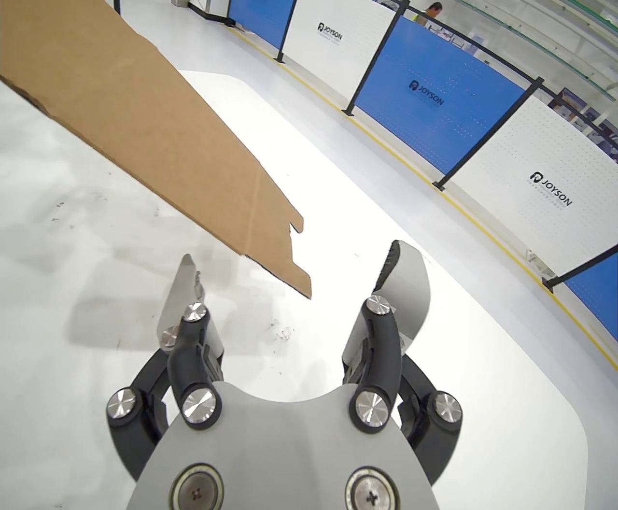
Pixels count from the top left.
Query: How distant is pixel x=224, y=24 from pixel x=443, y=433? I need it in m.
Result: Close to 4.38m.
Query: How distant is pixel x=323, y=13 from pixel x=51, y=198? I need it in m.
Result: Close to 3.21m.
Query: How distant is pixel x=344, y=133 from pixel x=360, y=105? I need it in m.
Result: Close to 0.56m.
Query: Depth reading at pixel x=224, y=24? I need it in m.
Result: I'd say 2.99m.
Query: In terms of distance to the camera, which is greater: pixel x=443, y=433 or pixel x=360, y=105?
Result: That would be pixel x=360, y=105.
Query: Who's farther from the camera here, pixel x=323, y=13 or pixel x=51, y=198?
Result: Pixel x=323, y=13 lies farther out.
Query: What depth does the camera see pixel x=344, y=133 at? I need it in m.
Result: About 2.23m from the camera.
